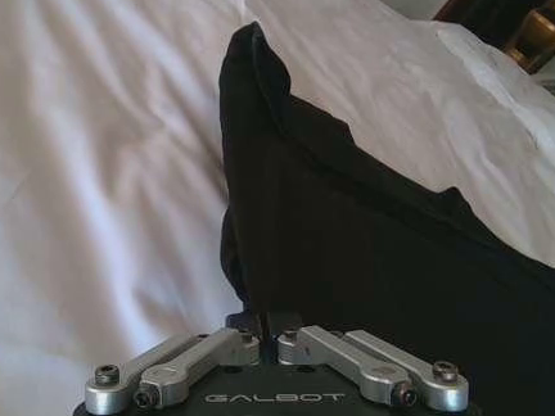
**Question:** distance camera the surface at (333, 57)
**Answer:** 29 inches

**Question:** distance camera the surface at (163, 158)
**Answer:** 13 inches

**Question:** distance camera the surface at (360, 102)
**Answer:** 26 inches

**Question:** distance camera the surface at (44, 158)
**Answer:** 10 inches

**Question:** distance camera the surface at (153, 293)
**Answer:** 10 inches

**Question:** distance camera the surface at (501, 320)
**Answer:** 16 inches

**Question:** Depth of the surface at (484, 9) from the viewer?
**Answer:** 138 inches

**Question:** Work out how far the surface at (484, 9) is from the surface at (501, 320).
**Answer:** 142 inches

